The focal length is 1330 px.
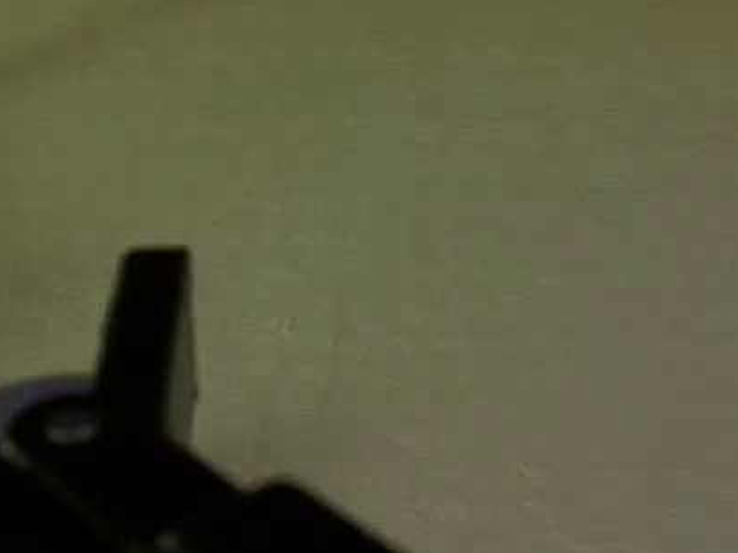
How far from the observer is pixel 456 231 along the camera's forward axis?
20.47 inches

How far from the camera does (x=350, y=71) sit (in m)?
0.670

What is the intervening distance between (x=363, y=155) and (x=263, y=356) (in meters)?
0.155

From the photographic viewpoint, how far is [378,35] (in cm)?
71.3

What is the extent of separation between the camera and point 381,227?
1.731 feet

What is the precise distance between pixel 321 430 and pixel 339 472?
0.85 inches

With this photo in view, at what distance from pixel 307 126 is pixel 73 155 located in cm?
11.0

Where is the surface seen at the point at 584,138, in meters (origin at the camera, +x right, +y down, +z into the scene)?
(0.093, -0.060, 0.580)

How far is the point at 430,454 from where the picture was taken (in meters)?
0.403

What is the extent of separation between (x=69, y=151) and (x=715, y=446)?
343 millimetres

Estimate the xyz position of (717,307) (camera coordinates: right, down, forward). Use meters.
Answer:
(0.118, 0.010, 0.460)

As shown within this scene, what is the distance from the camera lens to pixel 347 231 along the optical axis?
0.527m

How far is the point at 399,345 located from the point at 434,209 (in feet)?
0.315

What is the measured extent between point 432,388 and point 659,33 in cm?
32.4

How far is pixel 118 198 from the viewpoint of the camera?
57.0 centimetres

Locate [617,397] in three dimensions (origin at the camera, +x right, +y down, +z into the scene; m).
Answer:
(0.077, 0.037, 0.421)

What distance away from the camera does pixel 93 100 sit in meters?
0.667

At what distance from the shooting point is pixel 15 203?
1.884ft
